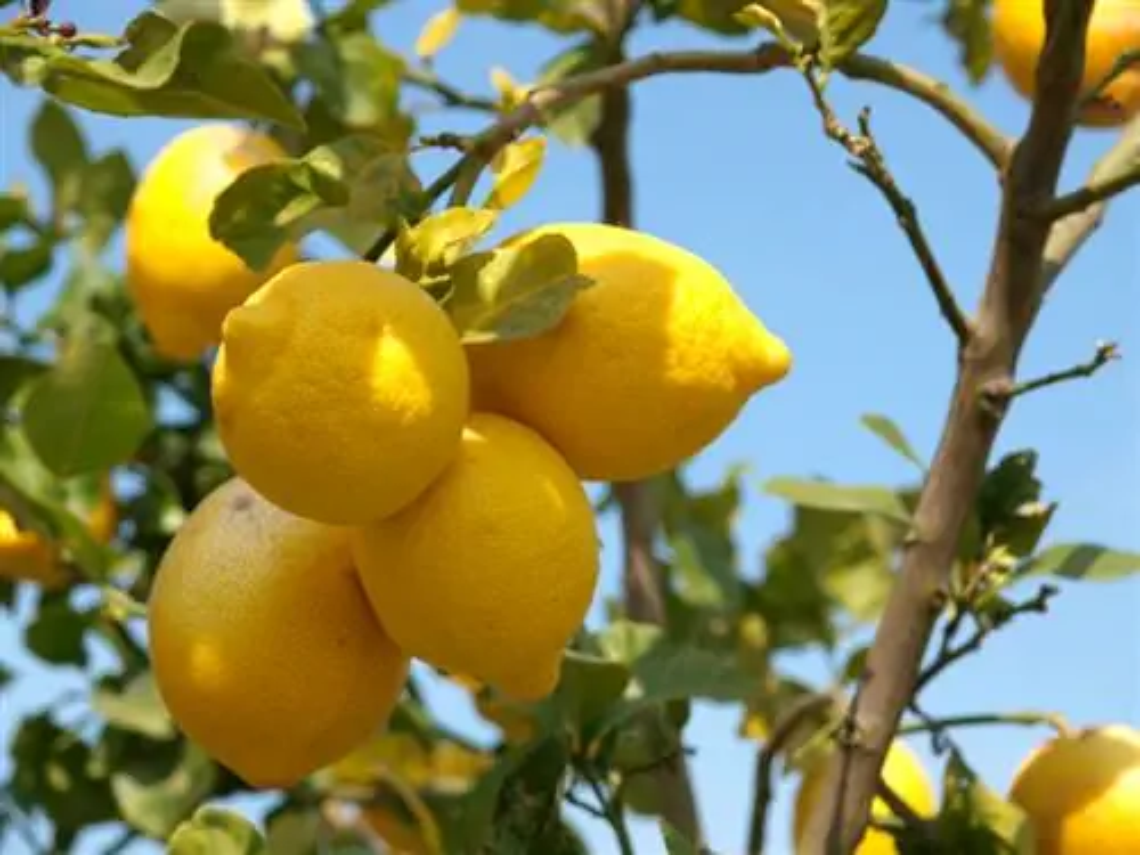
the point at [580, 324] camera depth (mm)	731
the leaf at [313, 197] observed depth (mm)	751
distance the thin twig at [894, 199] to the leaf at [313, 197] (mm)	176
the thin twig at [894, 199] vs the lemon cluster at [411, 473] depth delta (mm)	123
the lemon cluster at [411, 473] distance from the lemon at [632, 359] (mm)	72
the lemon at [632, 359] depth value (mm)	730
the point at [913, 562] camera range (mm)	849
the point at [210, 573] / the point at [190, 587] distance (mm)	8
